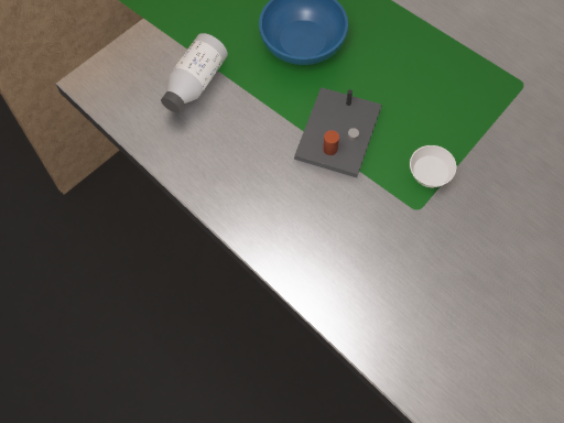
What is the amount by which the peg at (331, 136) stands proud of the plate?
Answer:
around 33 millimetres
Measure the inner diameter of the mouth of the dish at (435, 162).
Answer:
around 60 millimetres
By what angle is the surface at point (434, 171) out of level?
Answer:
around 0°
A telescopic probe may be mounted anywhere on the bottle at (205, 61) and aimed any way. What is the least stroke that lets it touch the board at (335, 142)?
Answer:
around 144 millimetres
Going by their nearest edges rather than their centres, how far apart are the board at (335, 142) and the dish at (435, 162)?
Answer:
around 62 millimetres
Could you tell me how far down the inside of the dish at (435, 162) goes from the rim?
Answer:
around 16 millimetres
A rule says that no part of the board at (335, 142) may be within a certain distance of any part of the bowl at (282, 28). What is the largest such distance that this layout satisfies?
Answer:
around 35 millimetres
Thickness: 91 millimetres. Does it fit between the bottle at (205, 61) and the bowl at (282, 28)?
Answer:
no
